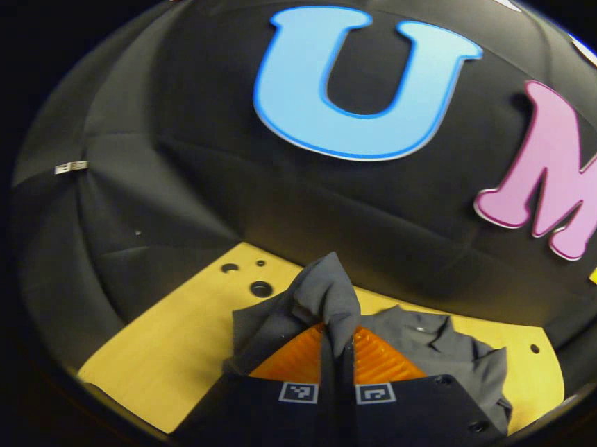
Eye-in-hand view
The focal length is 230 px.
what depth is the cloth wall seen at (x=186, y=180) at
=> 50.2cm.
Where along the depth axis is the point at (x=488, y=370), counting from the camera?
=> 22.2cm.
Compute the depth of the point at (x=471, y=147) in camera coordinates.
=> 22.3cm.
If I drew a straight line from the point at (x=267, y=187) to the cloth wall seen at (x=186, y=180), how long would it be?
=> 24.6cm.
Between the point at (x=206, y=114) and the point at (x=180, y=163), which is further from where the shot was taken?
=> The point at (x=180, y=163).
